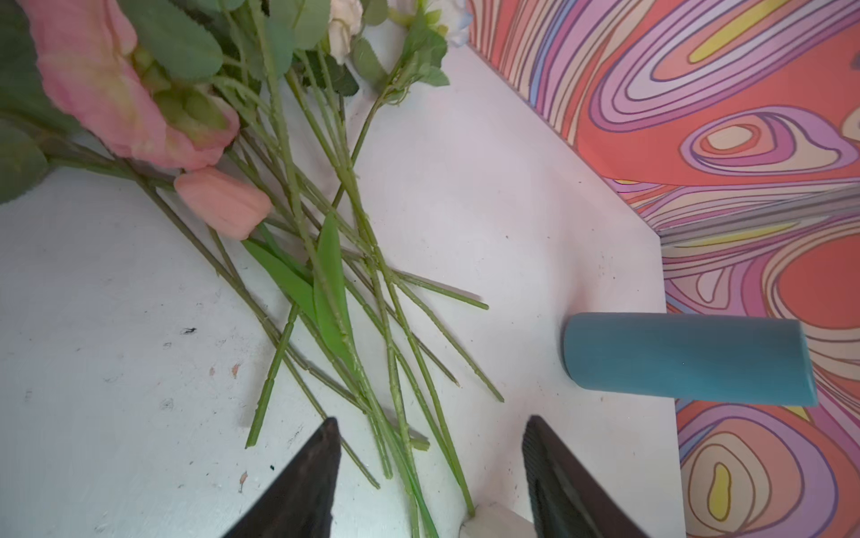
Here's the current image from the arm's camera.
If you stood in front of the camera looking at it, would the pink bud located at [231, 204] be on your right?
yes
Would sliding the pink bud located at [231, 204] rightward in the image start closing the horizontal gap to the pink rose located at [85, 36]?
no
